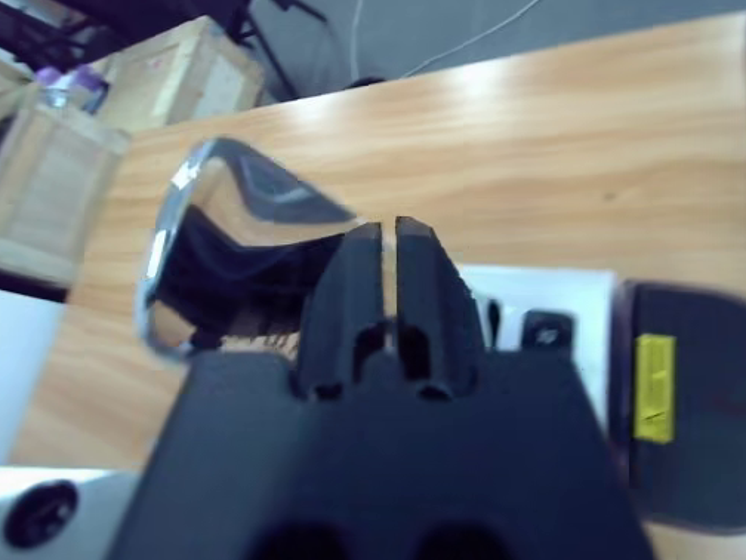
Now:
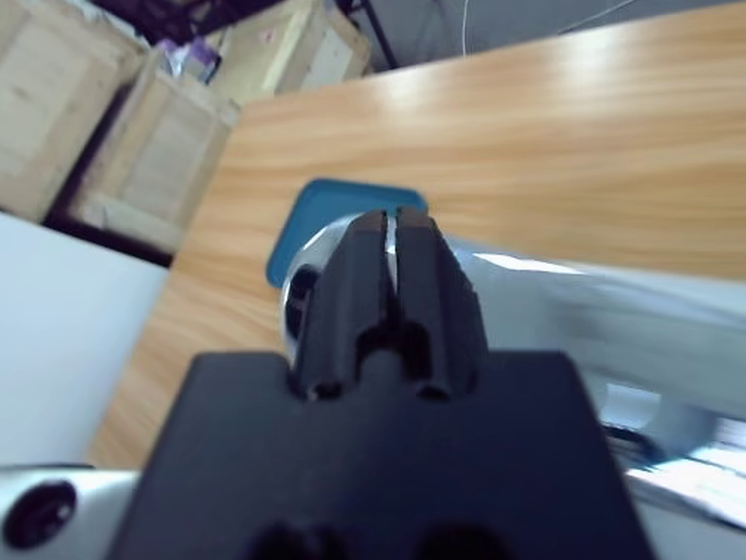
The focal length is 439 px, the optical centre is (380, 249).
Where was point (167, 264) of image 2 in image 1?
[62, 299]
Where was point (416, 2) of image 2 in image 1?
[306, 27]
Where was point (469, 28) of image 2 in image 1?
[359, 52]
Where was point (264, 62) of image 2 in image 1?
[155, 89]
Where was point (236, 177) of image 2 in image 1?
[129, 207]
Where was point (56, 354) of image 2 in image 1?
out of view
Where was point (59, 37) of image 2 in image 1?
out of view
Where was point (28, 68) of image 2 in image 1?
out of view
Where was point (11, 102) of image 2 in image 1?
out of view
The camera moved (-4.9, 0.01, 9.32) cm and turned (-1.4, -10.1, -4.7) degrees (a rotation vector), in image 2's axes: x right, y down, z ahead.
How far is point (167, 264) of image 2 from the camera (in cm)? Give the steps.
Same point in image 1: (62, 299)
Lens distortion: small
Without the rotation = (62, 299) rotated by (1.4, 10.1, 4.7) degrees = (166, 263)
Parallax in x = 166 - 167 = -1 px, too small to triangulate
Depth by eye ≈ 110.7 cm
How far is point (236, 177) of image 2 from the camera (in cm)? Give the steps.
Same point in image 1: (129, 207)
Lens distortion: small
Without the rotation = (129, 207) rotated by (1.4, 10.1, 4.7) degrees = (227, 184)
Parallax in x = 227 - 236 = -9 px, too small to triangulate
Depth by eye ≈ 80.7 cm
